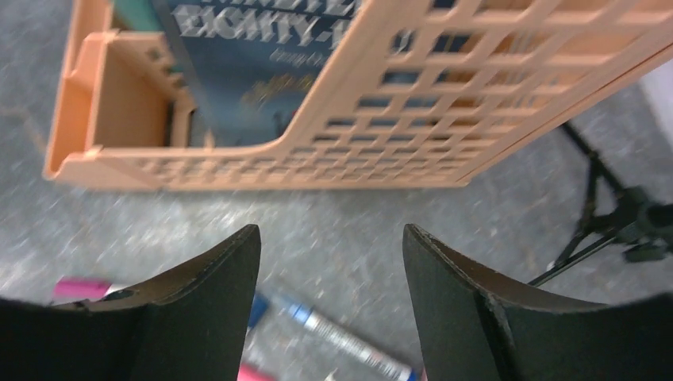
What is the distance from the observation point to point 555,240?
0.289 metres

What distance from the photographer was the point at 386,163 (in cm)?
23.0

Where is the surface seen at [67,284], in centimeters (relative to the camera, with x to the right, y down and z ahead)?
(-20.7, 7.2, 26.3)

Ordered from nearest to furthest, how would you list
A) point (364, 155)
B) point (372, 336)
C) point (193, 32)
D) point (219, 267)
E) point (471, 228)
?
1. point (219, 267)
2. point (193, 32)
3. point (364, 155)
4. point (372, 336)
5. point (471, 228)

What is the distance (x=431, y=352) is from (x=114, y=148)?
228 mm

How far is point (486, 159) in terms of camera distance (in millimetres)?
221

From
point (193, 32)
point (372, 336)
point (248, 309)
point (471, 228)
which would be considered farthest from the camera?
point (471, 228)

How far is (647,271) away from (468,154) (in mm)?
214

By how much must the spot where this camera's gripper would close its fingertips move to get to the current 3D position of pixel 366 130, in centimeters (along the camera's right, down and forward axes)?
(1.7, -4.7, 2.2)

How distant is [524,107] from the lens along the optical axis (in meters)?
0.153

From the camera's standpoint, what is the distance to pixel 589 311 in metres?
0.042

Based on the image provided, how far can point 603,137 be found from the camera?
310mm

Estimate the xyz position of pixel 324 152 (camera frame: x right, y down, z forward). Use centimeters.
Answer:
(-0.6, -2.3, 20.5)

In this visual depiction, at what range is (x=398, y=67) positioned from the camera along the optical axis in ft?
0.393

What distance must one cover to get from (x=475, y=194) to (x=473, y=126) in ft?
0.455

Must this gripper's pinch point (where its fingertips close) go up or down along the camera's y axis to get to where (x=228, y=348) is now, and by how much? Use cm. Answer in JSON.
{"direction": "down", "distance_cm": 3.0}

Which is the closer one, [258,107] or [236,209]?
[258,107]

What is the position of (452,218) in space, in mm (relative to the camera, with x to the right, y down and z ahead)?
(100, 23, 291)

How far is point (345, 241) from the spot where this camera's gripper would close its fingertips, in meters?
0.138

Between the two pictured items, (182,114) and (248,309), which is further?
(182,114)

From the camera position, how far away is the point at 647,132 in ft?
1.026

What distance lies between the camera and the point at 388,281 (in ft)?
0.915

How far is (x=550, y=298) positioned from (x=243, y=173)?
0.215m

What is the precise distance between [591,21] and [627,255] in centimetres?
20.8

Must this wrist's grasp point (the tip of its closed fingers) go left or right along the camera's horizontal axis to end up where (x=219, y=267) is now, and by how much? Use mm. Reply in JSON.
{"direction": "left", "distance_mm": 31}

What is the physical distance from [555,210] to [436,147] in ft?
0.554
